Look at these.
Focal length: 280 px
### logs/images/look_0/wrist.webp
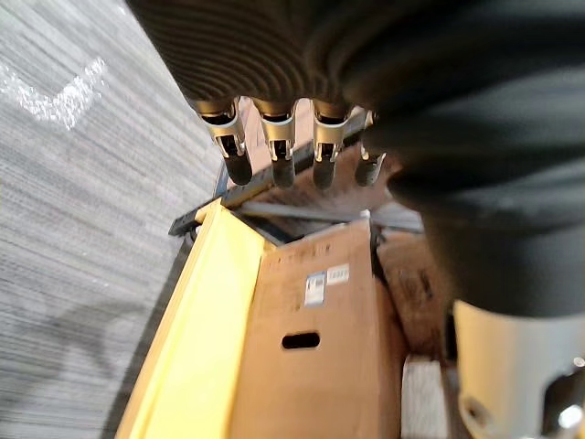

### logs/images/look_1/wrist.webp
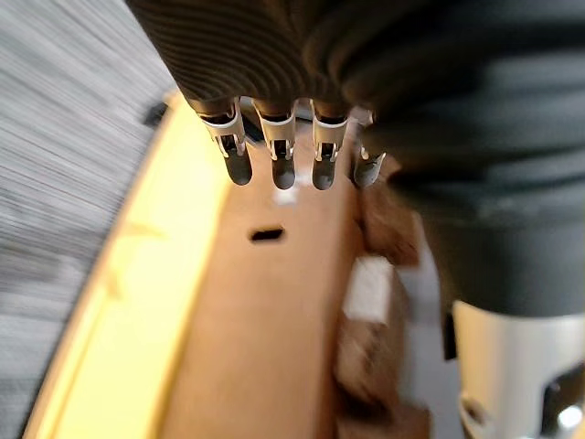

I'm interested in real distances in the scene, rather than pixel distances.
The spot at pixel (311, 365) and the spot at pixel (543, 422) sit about 11.9 in from each other.
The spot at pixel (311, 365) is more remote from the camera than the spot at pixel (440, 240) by 10.7 in.
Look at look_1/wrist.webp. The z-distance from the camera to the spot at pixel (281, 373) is 13.6 in.
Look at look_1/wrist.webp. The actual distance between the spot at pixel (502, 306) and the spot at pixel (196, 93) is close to 4.0 in.
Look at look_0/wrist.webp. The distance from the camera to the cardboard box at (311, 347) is 16.2 in.
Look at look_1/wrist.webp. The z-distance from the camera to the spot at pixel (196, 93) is 3.6 in.
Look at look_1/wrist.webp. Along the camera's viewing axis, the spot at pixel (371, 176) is 6.3 in out.
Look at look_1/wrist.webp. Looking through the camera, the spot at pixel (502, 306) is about 2.2 in away.
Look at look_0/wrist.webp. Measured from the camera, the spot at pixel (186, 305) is 17.3 in away.
